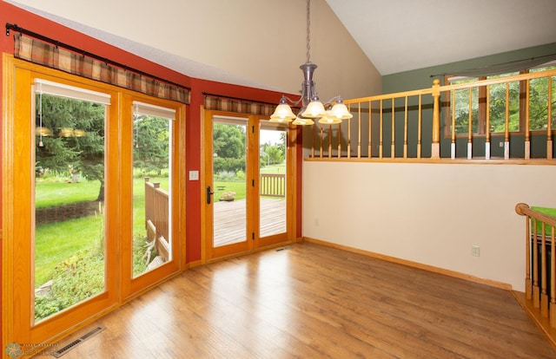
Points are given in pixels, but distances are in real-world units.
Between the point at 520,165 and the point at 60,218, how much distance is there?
4.43m

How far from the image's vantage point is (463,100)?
593cm

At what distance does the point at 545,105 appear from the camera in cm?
517

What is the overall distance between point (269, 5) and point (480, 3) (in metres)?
3.40

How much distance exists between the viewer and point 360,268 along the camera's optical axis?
13.0ft

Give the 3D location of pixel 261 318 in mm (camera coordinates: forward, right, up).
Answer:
(2705, -150, -1235)

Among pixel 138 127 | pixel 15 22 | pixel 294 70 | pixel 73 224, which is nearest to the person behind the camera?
pixel 15 22

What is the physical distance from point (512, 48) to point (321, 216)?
181 inches

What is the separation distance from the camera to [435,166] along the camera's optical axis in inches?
150

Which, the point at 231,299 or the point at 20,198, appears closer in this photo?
the point at 20,198

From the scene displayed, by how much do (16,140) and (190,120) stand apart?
1956mm

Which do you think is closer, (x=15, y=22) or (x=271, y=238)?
(x=15, y=22)

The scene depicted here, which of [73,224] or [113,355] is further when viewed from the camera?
[73,224]

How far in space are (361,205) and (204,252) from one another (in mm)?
2361

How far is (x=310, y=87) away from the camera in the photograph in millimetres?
2643

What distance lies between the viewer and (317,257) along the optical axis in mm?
4391

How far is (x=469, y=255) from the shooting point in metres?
3.58

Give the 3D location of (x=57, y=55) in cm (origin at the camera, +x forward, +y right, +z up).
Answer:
(233, -168, 94)

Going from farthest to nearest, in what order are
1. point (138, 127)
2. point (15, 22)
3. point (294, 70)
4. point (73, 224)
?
point (294, 70)
point (138, 127)
point (73, 224)
point (15, 22)

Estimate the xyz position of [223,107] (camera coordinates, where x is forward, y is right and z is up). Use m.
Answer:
(4.09, -0.73, 0.97)

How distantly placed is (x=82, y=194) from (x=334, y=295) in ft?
8.49

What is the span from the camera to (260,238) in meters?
4.72

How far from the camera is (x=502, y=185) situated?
131 inches
